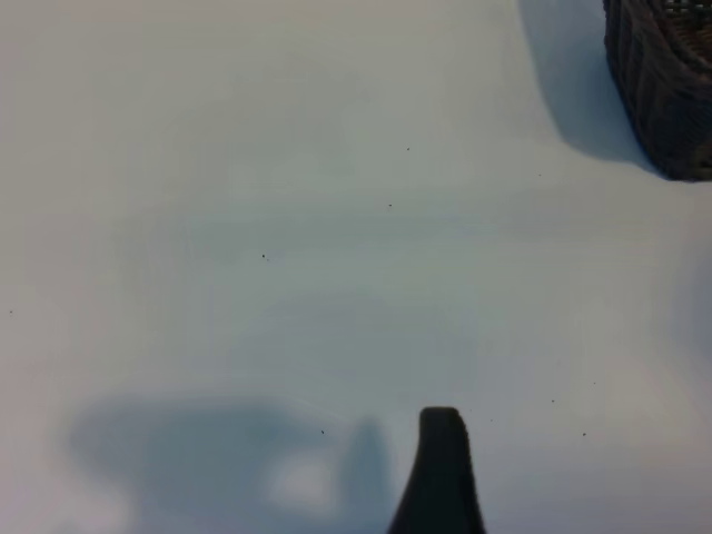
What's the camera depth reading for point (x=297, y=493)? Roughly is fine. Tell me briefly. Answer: Roughly 296 mm.
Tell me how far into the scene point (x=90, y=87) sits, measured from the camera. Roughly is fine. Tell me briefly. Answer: Estimated at 427 mm.
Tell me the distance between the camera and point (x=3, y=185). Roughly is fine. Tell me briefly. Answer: 387 mm from the camera.
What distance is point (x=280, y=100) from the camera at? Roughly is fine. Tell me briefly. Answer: Depth: 418 mm.
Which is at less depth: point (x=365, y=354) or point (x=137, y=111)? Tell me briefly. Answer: Point (x=365, y=354), by the look of it.
